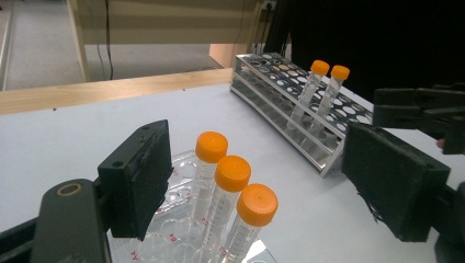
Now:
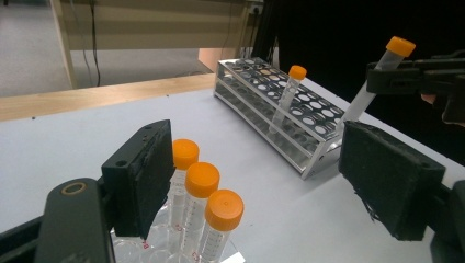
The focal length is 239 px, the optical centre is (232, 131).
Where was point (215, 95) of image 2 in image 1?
[231, 90]
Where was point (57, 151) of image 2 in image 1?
[78, 142]
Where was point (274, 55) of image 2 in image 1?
[286, 52]
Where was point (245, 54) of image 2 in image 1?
[256, 50]
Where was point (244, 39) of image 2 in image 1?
[255, 35]
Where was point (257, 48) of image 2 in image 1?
[269, 44]
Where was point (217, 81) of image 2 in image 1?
[234, 76]
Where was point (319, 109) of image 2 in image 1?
[340, 105]
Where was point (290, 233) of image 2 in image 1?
[310, 231]
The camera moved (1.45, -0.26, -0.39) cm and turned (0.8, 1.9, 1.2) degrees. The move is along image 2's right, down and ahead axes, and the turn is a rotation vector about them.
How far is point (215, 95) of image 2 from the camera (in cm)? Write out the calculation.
Match in image 1: (231, 90)
Lens distortion: small
Corrected for the turn = (231, 90) rotated by (-0.8, -1.9, -1.2) degrees = (222, 94)
Shift in x = 222 − 215 = 7 px, too small to triangulate
Estimated depth ≈ 47.4 cm
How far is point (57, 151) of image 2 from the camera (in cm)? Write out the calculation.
Match in image 1: (78, 142)
Lens distortion: small
Corrected for the turn = (78, 142) rotated by (-0.8, -1.9, -1.2) degrees = (67, 149)
Shift in x = 67 − 57 = 10 px
Pixels from centre = 67 − 232 = -165 px
Depth = (focal length × move right − pixels from centre × move ahead) ÷ shift = (239 × 1.45 − (-165) × (-0.39)) ÷ 10 = (346.55 − 64.35) ÷ 10 = 282.2 ÷ 10 = 28.2 cm
